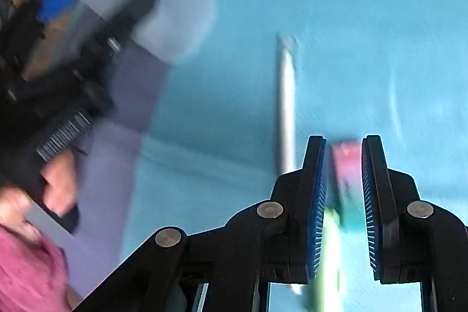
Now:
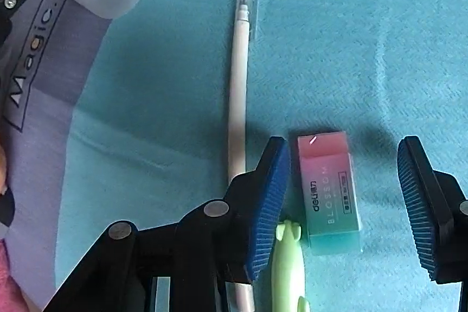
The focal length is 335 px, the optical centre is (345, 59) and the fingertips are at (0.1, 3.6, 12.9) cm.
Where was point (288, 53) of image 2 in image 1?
[323, 86]
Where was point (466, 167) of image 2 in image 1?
[459, 166]
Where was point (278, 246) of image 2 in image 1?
[321, 228]
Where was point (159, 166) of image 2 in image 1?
[221, 176]
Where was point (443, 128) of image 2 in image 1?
[440, 136]
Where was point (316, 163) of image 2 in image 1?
[348, 165]
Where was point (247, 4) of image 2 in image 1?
[289, 52]
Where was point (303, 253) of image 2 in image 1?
[340, 235]
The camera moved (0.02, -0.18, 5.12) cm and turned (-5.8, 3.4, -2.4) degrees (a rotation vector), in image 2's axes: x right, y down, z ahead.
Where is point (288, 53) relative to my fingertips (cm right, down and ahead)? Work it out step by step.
Same point in image 1: (323, 86)
Lens distortion: small
Corrected for the turn = (323, 86) rotated by (5.8, -3.4, 2.4) degrees = (303, 51)
Disparity in x = 303 - 288 = 15 px
Pixels from centre = 303 - 345 = -42 px
Depth = (focal length * move right - pixels from centre * move ahead) / disparity = (335 * 0.02 - (-42) * 5.12) / 15 = (6.7 - (-215.04)) / 15 = 221.74 / 15 = 14.8 cm
Right of the camera = (x - centre x) * depth / focal length = (288 - 345) * 14.8 / 335 = -2.5 cm
Down from the camera = (y - centre y) * depth / focal length = (53 - 59) * 14.8 / 335 = -0.3 cm
From the fingertips = (right, down, depth) - fingertips = (-2.5, -0.3, 14.8) - (0.1, 3.6, 12.9) = (-2.6, -3.9, 1.9) cm
Between the fingers? no
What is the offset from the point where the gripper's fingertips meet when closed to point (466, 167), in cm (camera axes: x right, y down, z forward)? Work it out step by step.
Same point in image 1: (459, 166)
Lens distortion: large, but it has little effect on this depth
Corrected for the turn = (459, 166) rotated by (5.8, -3.4, 2.4) degrees = (431, 132)
Disparity in x = 431 - 466 = -35 px
Pixels from centre = 431 - 345 = 86 px
Depth = (focal length * move right - pixels from centre * move ahead) / disparity = (335 * 0.02 - 86 * 5.12) / (-35) = (6.7 - 440.32) / (-35) = -433.62 / (-35) = 12.4 cm
Right of the camera ~ 4.9 cm
Down from the camera ~ 4.4 cm
From the fingertips = (right, down, depth) - fingertips = (4.9, 4.4, 12.4) - (0.1, 3.6, 12.9) = (4.8, 0.8, -0.5) cm
Between the fingers? maybe
